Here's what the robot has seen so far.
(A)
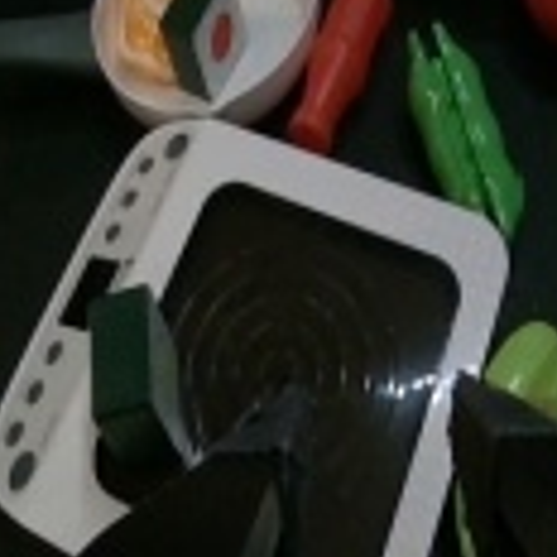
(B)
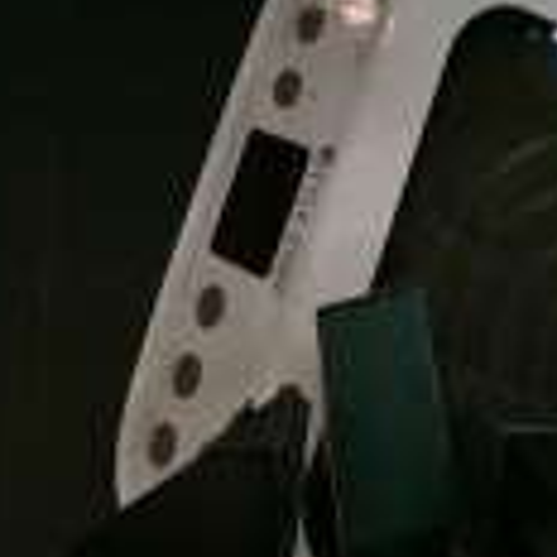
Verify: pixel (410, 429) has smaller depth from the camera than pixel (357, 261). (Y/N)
Y
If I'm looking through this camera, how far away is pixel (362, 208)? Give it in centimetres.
17.6cm
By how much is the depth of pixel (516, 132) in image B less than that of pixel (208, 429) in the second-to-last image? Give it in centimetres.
11.1cm
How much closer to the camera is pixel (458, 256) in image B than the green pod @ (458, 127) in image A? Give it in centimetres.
15.2cm
